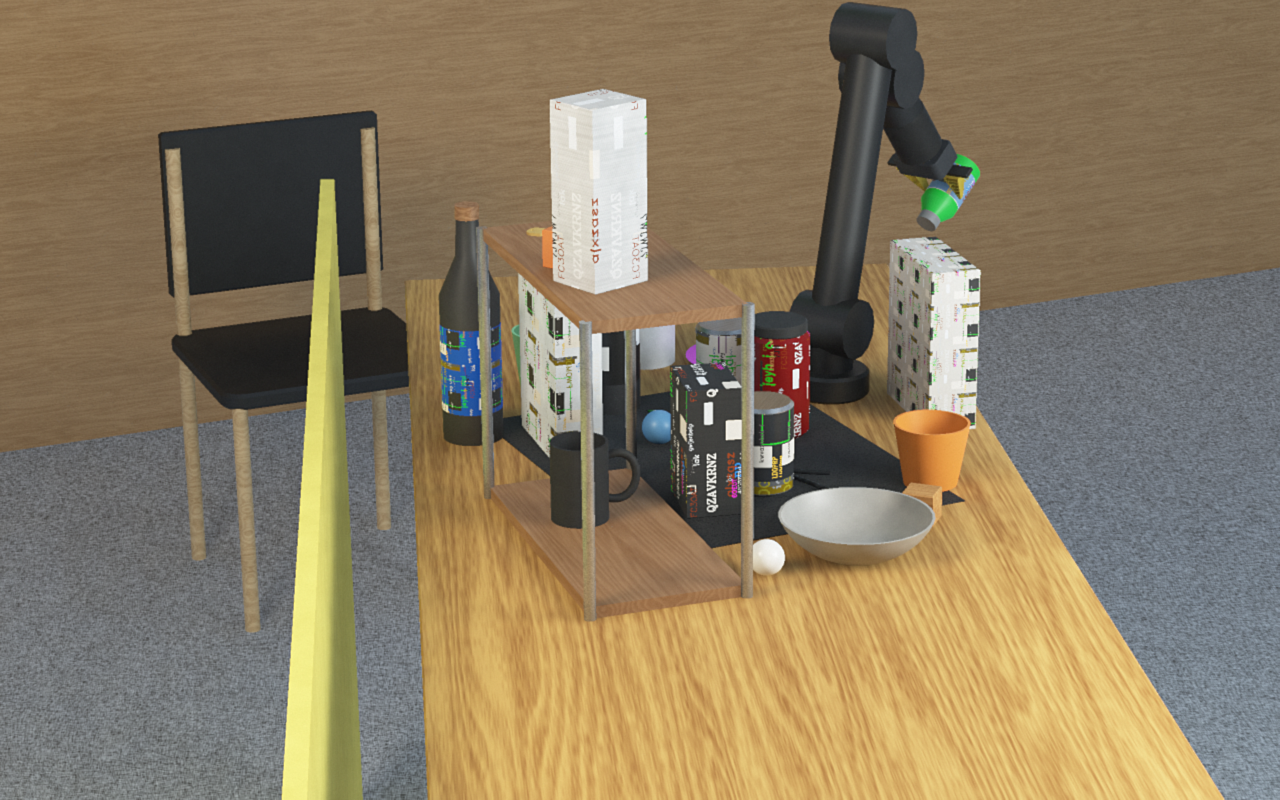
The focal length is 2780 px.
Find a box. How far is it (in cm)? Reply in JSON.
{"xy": [705, 439], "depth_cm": 320.2}
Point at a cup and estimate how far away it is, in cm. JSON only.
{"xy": [931, 446], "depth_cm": 327.3}
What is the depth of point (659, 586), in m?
3.005
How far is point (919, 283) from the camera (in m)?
3.484
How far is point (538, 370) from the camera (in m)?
3.429
